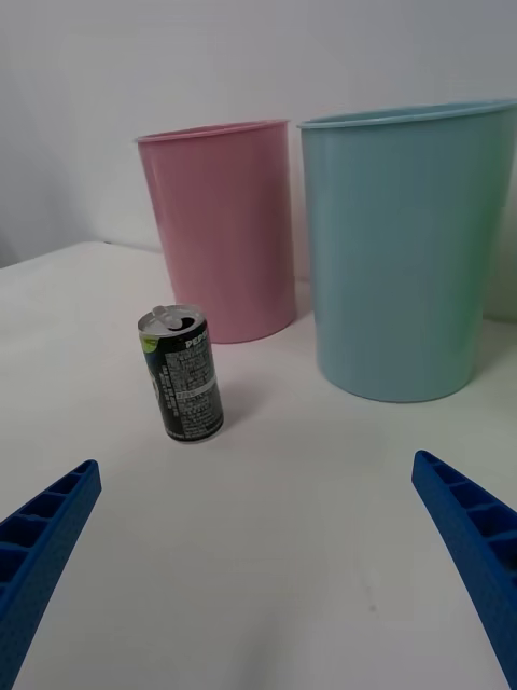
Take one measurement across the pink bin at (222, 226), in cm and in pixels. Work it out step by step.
True span ≈ 14.6 cm
Edge pixels: (160, 240), (291, 228)
Span in the image = √((291 − 160)² + (240 − 228)²) = 132 px
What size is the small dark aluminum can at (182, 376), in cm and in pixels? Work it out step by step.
True span ≈ 11.3 cm
Edge pixels: (168, 306), (195, 441)
Span in the image = √((195 − 168)² + (441 − 306)²) = 138 px
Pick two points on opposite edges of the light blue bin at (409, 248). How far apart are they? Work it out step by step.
True span ≈ 14.1 cm
Edge pixels: (310, 261), (494, 249)
Span in the image = √((494 − 310)² + (261 − 249)²) = 184 px
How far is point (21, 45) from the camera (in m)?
0.821
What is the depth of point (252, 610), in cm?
22.9
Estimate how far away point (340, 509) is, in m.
0.279
